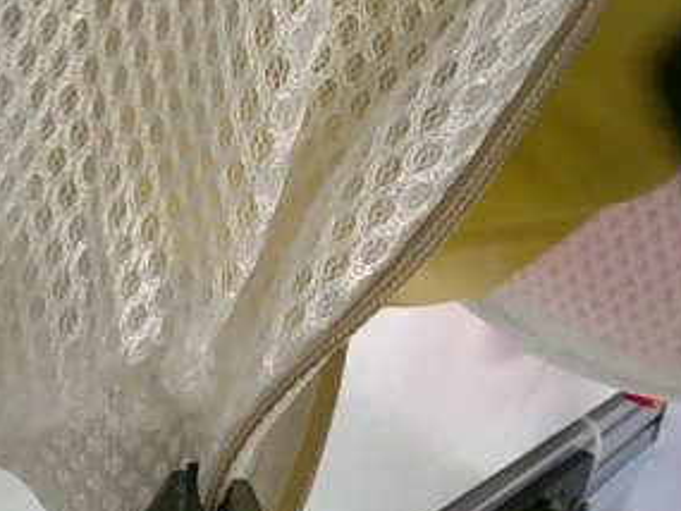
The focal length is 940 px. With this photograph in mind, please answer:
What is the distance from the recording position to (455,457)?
44.0 cm

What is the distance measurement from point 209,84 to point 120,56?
13 mm

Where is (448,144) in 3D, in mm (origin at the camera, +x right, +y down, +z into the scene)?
(13, -13, 119)

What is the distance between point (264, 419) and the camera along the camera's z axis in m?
0.12

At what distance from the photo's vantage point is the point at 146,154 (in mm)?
125

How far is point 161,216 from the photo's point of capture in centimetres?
12.6

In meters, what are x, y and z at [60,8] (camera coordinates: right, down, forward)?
(-0.036, -0.032, 0.123)

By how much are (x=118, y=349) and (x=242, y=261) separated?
0.073ft

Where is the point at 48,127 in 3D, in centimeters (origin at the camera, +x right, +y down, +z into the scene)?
(-3.9, -1.7, 12.6)

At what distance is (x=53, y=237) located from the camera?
0.13 meters

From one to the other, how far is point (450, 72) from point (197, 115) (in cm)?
3.2

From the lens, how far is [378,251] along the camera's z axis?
0.392 feet

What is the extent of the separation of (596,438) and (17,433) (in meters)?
0.54

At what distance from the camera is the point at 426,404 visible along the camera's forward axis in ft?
1.29

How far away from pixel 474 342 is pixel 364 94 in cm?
30.6

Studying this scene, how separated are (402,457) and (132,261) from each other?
282 millimetres

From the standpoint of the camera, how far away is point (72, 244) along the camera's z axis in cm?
12.8

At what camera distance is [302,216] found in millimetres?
123
